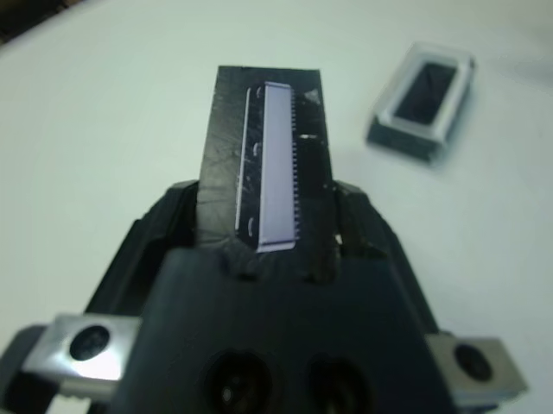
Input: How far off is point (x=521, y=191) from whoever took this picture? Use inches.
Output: 6.7 inches.
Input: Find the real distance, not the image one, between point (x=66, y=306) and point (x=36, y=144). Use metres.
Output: 0.192 metres.
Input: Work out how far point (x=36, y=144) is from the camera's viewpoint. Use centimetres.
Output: 26.3 centimetres.
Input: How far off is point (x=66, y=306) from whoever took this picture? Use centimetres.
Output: 17.2 centimetres.
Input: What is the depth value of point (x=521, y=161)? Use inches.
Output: 7.1 inches.
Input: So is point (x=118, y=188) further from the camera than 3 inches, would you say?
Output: Yes.
